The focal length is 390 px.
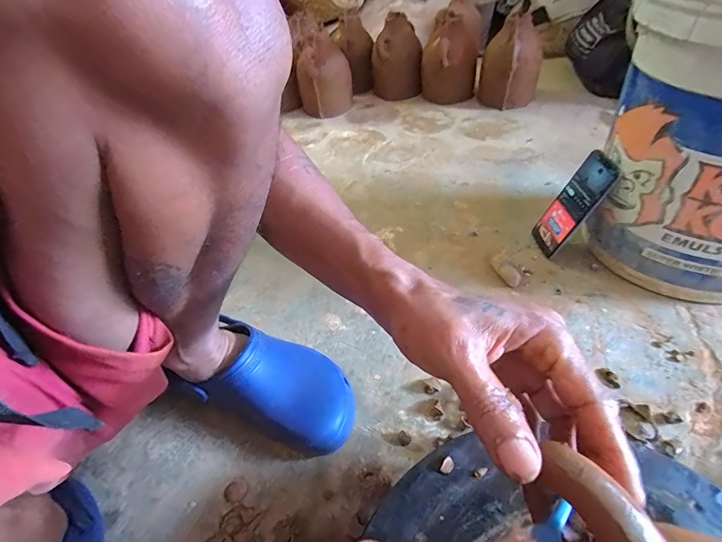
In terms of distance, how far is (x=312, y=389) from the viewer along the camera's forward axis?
440mm

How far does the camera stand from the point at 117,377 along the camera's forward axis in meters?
0.297

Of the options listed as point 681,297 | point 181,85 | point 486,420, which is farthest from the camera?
point 681,297

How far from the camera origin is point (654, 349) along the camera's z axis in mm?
497

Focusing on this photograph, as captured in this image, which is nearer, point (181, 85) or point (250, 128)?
point (181, 85)

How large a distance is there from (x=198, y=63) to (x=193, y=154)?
0.169 ft

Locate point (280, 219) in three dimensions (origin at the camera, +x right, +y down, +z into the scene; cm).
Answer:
(-6.9, -4.4, 33.4)

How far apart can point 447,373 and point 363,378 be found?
31.9cm

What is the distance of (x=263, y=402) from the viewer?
42.3 cm

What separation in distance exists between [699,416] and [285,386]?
1.526ft

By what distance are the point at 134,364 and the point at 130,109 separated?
0.208 meters

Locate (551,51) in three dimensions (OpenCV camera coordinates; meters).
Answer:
(0.587, -0.677, 1.203)

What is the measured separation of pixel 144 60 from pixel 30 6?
3.2cm

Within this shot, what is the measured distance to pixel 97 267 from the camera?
22.9 centimetres

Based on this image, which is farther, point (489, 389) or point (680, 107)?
point (680, 107)

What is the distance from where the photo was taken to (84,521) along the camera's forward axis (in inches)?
14.04

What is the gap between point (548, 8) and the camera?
4.395 ft

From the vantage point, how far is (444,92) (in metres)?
1.108

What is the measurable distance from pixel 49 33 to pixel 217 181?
0.089 meters

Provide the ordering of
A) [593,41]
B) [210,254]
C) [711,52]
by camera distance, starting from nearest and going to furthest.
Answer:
[210,254] → [711,52] → [593,41]

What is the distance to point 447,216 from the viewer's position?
28.73 inches

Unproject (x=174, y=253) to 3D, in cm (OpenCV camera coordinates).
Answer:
(-10.8, -1.0, 22.7)
